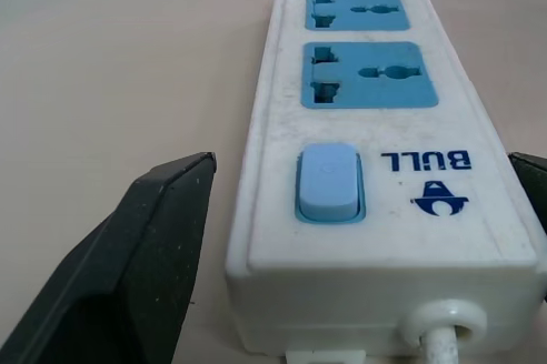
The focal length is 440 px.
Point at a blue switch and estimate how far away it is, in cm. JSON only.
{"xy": [329, 170], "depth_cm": 8.3}
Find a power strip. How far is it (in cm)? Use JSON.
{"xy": [388, 236], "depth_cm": 7.5}
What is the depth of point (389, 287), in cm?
7.5
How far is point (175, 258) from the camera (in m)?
0.076
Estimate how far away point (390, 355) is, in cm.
9.2
